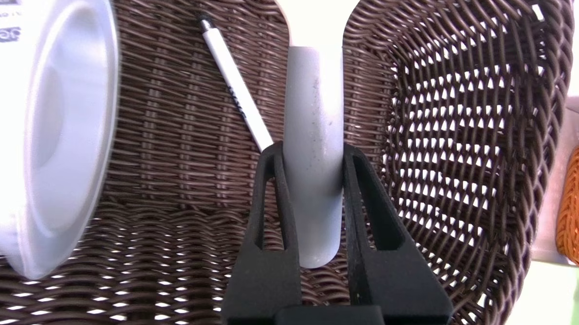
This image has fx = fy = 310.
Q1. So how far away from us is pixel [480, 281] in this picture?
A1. About 17.2 cm

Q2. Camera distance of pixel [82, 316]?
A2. About 10.5 cm

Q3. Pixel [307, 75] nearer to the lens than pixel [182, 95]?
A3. Yes

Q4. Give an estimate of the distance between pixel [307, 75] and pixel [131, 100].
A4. About 11.9 cm

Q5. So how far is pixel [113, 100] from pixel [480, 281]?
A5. About 22.4 cm

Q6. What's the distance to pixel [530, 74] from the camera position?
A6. About 17.1 cm

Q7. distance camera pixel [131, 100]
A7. About 17.5 cm

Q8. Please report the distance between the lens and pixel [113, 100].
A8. About 16.8 cm

